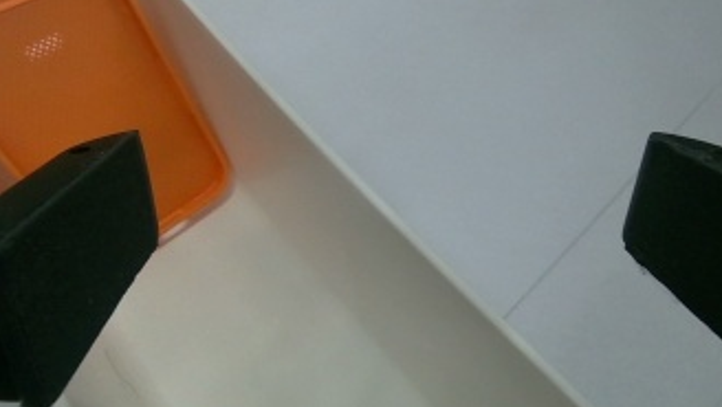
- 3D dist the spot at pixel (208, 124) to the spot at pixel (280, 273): 7.7cm
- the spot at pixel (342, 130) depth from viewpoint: 27.1cm
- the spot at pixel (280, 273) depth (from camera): 22.2cm
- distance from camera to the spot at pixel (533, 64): 31.8cm
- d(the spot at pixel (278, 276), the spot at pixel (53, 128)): 11.0cm
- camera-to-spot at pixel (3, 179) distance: 17.8cm
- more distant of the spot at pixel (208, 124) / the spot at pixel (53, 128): the spot at pixel (208, 124)
